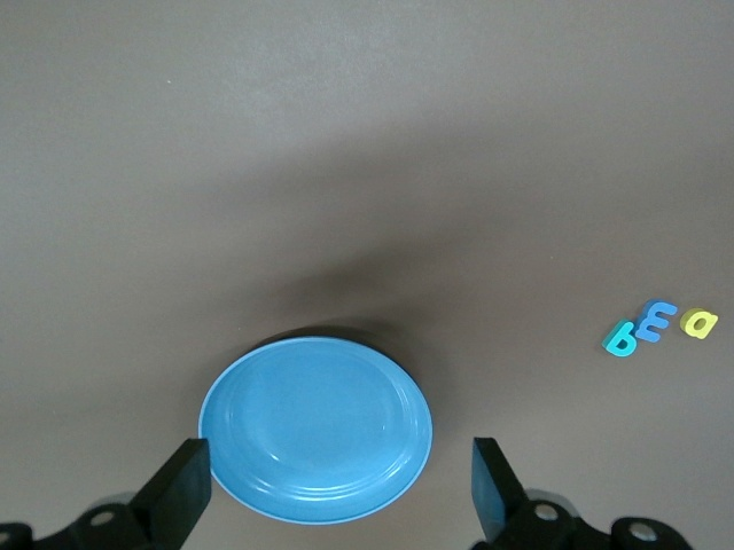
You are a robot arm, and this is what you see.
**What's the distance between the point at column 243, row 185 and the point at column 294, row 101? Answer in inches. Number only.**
2.7

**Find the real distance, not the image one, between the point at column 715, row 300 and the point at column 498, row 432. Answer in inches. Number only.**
8.7

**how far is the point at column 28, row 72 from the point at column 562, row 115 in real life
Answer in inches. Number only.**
14.4

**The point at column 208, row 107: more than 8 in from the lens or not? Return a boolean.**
true

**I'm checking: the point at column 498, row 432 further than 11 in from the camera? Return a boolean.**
true

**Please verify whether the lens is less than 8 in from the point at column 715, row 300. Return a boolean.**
false

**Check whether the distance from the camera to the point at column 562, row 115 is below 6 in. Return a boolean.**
false

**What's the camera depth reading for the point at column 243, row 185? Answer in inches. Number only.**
12.8

